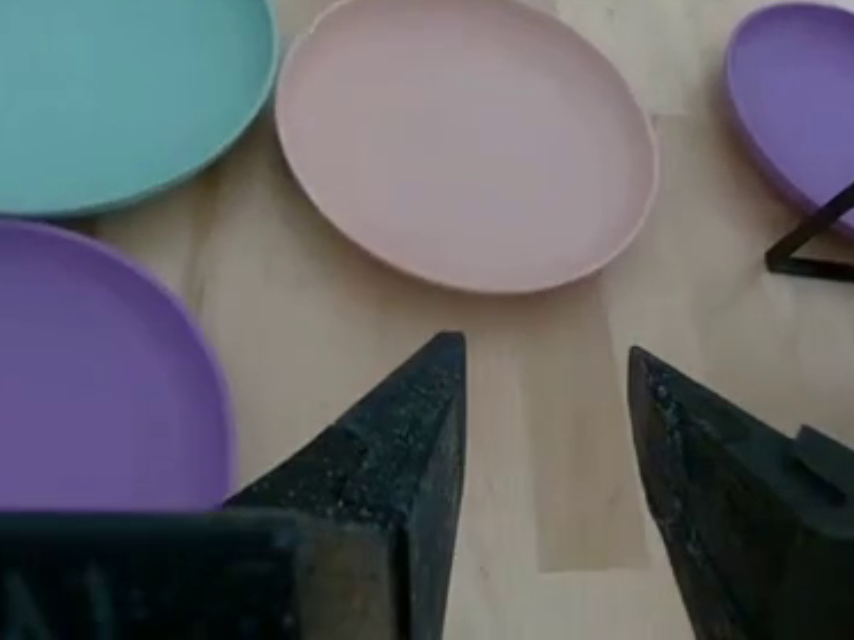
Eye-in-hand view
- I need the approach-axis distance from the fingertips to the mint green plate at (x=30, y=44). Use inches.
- 10.5 inches
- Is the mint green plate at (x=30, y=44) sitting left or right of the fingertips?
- left
